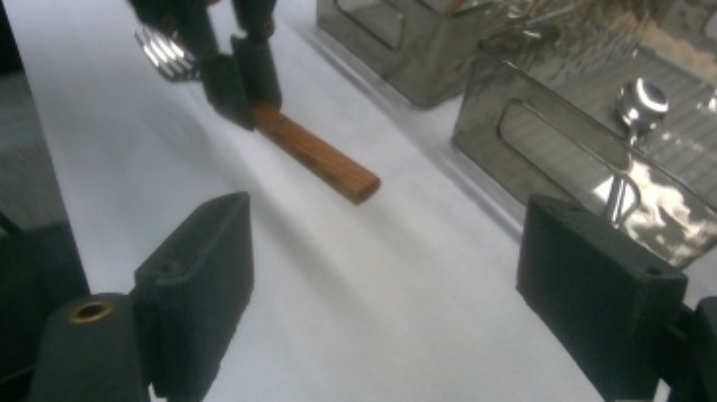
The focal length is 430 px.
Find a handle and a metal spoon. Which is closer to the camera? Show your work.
Handle: at (346, 176), depth ≈ 18.5 cm
Metal spoon: at (641, 104), depth ≈ 31.1 cm
Comparison: 18.5 < 31.1
Answer: handle
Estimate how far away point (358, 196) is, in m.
0.184
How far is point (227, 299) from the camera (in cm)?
8.4
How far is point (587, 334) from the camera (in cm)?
7.9
